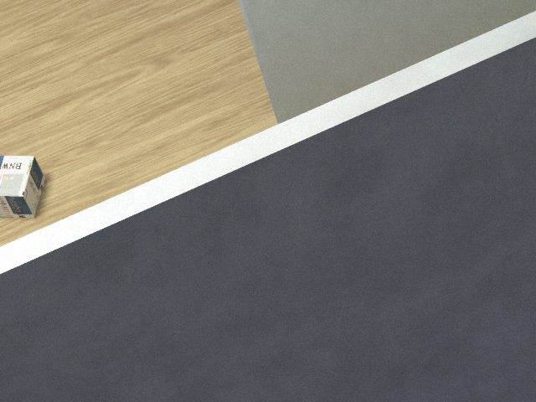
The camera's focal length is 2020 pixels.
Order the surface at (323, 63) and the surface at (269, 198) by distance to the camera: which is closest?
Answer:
the surface at (269, 198)
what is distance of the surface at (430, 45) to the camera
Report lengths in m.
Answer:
1.76 m
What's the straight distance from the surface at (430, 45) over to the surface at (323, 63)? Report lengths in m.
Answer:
0.09 m
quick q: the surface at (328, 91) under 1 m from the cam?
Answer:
no
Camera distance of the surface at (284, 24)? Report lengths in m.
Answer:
1.71 m
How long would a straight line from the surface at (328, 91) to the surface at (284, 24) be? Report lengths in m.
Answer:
0.10 m
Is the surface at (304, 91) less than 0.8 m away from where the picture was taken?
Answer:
no
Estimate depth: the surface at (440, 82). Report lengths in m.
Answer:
1.30 m
